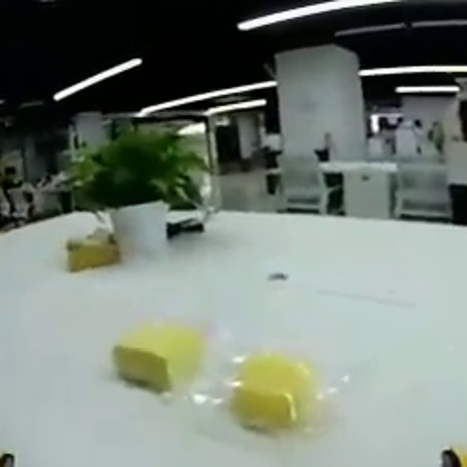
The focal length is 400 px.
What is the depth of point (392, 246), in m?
0.846
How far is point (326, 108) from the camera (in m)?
5.152
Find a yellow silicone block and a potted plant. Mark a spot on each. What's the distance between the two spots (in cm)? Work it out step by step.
Yellow silicone block: pixel (157, 356), depth ≈ 41.2 cm
Potted plant: pixel (144, 171), depth ≈ 91.6 cm
Difference in the image plane ≈ 36.5 cm
Depth difference = 91.6 − 41.2 = 50.4 cm
Total distance = √(difference in the image plane² + depth difference²) = √(36.5² + 50.4²) = 62.2 cm
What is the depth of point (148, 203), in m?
0.951
